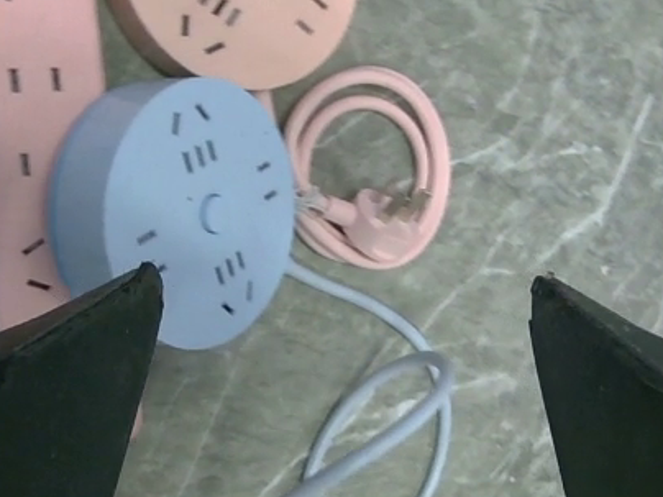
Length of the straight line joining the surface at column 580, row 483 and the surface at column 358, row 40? 10 inches
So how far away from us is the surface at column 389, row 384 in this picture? 14 inches
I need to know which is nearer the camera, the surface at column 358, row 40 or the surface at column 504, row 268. the surface at column 358, row 40
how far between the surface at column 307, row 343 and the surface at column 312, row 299 1 inch
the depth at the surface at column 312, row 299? 13 inches
